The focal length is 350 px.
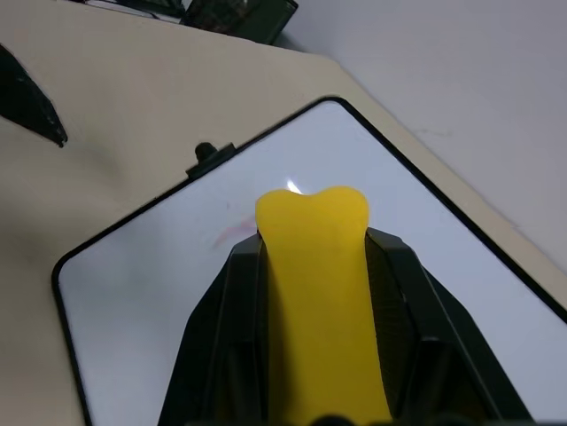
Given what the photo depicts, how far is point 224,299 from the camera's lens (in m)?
0.070

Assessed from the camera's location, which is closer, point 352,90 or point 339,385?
point 339,385

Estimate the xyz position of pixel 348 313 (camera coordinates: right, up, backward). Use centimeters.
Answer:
(1.8, -2.5, -8.8)

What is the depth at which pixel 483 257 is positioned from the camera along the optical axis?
0.398 feet

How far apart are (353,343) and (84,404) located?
0.396 feet

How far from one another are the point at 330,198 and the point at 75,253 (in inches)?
5.73

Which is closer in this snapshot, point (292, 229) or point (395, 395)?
point (395, 395)

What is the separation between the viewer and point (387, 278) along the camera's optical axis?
0.077 metres

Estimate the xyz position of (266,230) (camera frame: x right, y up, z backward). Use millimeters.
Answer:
(-4, -5, -98)

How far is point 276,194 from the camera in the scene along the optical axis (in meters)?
0.103

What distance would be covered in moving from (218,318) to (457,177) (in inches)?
21.42

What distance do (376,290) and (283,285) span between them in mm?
23

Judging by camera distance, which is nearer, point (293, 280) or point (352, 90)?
point (293, 280)

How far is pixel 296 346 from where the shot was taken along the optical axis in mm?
85

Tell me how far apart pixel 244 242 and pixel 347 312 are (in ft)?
0.107

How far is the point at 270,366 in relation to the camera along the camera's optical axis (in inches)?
3.30

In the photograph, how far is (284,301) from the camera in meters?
0.089

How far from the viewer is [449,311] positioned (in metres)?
0.066

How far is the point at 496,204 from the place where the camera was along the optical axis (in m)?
0.520

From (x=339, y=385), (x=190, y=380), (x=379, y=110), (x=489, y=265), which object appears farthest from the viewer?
(x=379, y=110)

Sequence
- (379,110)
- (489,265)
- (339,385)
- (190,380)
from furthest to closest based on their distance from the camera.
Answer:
(379,110), (489,265), (339,385), (190,380)

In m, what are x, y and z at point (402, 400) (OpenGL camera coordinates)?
(0.024, -0.037, -0.068)
